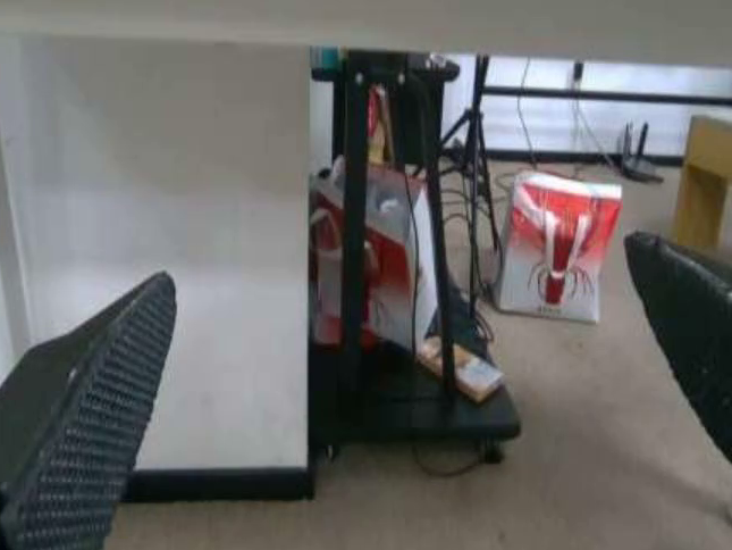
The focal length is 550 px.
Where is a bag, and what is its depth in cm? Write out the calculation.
Position in the image: (561, 219)
Edges: (502, 238), (604, 254)
Span in the image = √((604 − 502)² + (254 − 238)²) = 103 px
Real span ≈ 27.5 cm
Distance = focal length × real span / span in the image = 550 × 27.5 / 103 = 146.8 cm
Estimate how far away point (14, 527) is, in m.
0.07
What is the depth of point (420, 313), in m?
1.13
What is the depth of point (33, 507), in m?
0.07
